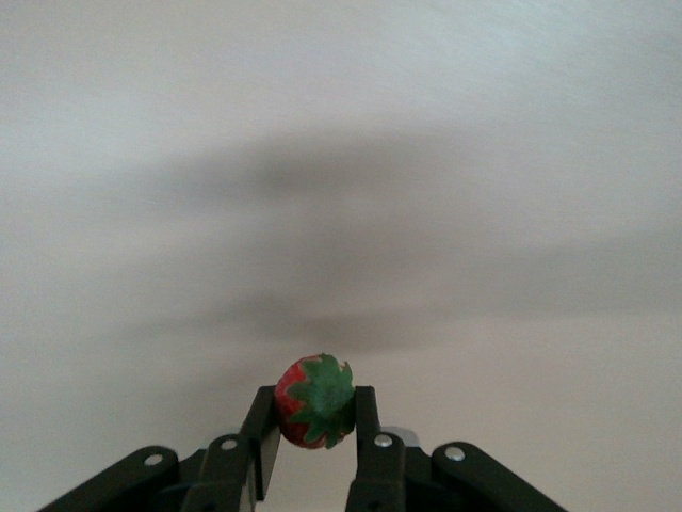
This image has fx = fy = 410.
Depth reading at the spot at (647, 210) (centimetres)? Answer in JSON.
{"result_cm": 19.6}
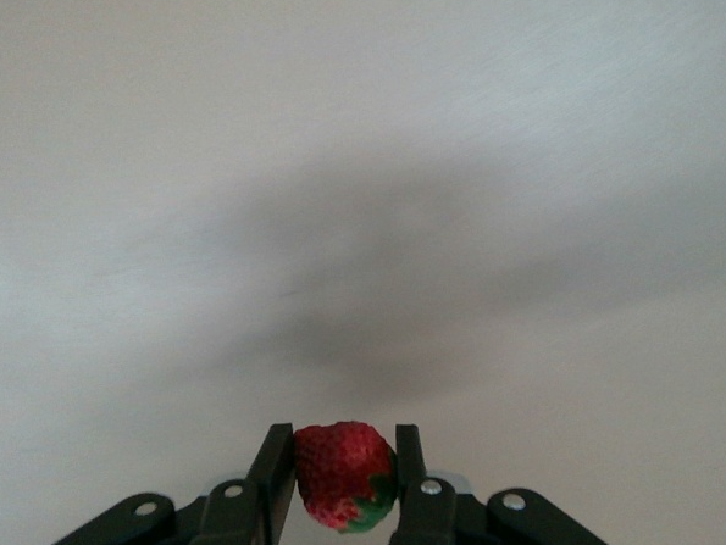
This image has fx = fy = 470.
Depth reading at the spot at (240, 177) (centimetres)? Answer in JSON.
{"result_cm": 25.7}
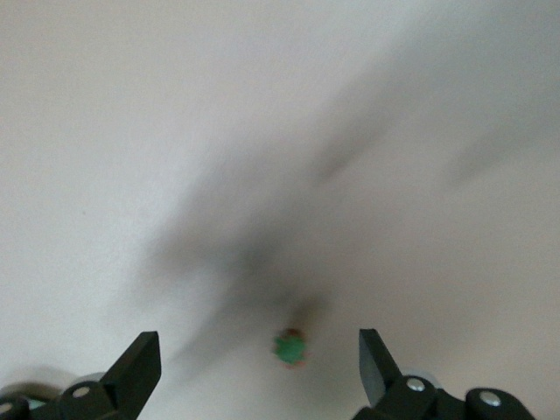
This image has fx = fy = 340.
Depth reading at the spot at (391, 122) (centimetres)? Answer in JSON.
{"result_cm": 22.7}
